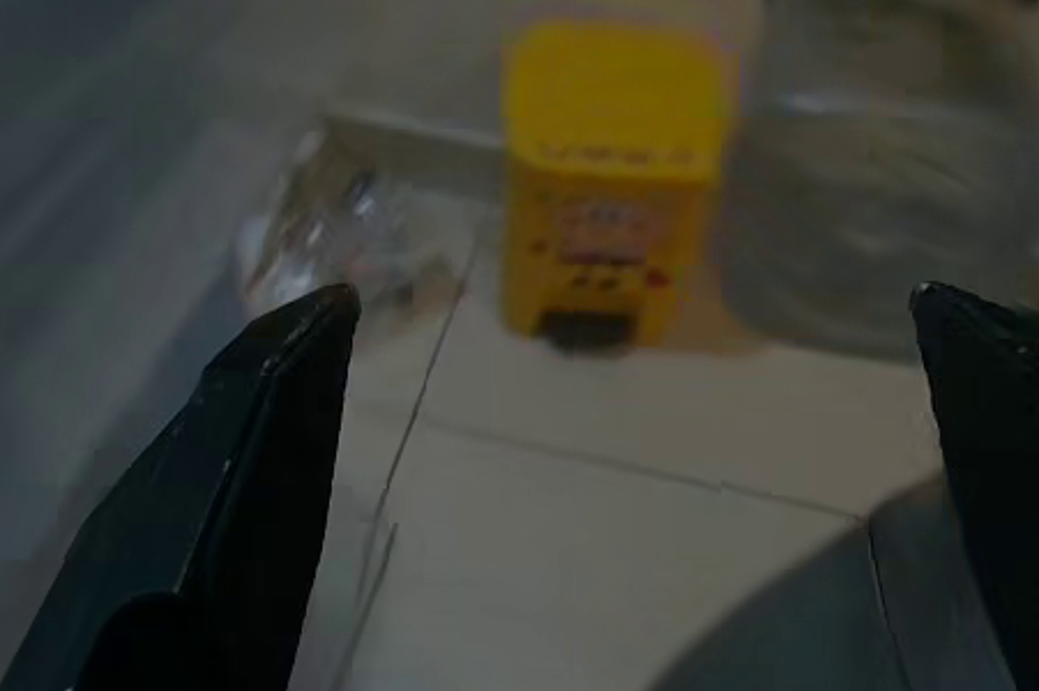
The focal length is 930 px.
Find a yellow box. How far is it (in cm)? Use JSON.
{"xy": [616, 171], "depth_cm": 86.5}
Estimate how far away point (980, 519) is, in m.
0.093
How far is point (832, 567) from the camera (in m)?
0.286
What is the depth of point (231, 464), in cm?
7.4
